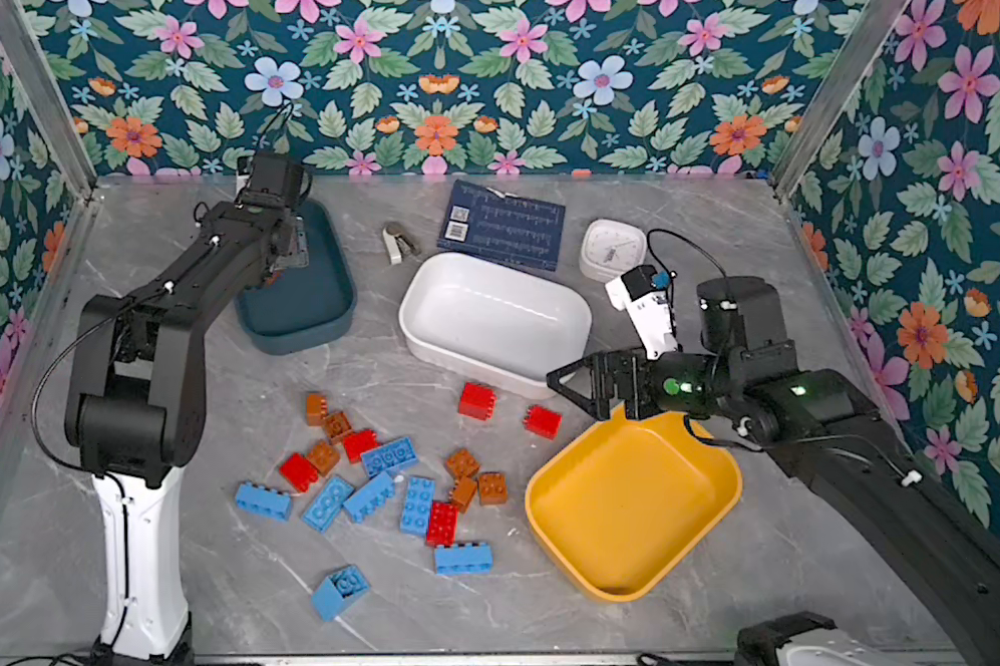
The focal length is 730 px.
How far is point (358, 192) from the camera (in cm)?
121.1
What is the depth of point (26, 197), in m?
1.10
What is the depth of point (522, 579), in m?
0.83
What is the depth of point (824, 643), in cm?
62.8
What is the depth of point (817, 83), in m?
1.11
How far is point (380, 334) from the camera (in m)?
1.04
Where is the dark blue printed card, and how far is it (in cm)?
(492, 227), 114.7 cm
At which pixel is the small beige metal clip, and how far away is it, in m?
(393, 235), 1.123 m
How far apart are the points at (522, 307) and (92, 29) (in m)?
0.72
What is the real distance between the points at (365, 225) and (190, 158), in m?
0.32
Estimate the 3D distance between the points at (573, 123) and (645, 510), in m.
0.59
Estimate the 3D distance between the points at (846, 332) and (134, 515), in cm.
101.8
